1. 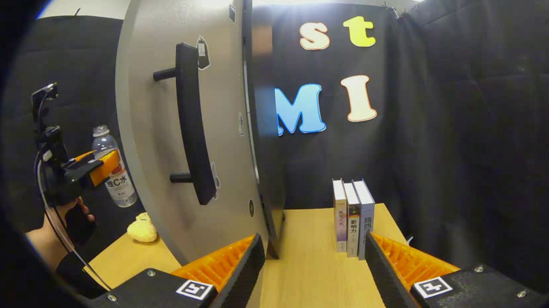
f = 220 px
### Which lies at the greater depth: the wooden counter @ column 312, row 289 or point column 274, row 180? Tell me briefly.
point column 274, row 180

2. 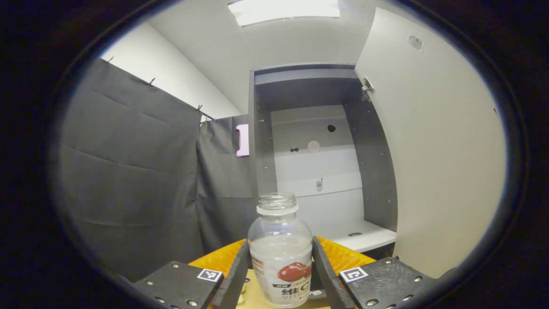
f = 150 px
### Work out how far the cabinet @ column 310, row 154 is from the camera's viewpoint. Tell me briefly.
62.5 cm or so.

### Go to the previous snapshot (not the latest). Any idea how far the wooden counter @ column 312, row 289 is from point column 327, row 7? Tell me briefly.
roughly 180.3 cm

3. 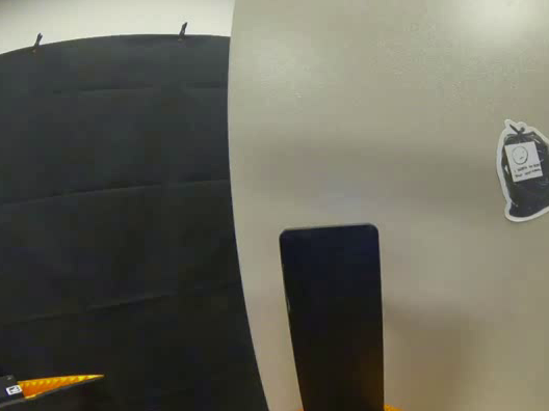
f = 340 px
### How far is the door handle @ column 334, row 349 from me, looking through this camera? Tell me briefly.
Maybe 11.3 cm.

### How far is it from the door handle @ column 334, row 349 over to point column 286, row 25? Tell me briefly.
It's about 17.5 cm.

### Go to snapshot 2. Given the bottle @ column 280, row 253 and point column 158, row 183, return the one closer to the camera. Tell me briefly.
The bottle @ column 280, row 253 is closest.

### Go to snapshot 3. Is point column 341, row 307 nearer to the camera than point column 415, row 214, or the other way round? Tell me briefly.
point column 341, row 307

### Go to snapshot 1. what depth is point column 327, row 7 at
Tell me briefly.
Roughly 115.4 cm.

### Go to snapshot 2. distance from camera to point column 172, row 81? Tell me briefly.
That's 116.9 cm.

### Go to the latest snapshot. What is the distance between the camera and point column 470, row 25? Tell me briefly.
Looks like 13.2 cm.

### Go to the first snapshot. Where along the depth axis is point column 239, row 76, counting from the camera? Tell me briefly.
Approximately 42.8 cm.

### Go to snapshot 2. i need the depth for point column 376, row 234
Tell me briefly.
It's 31.3 cm away.

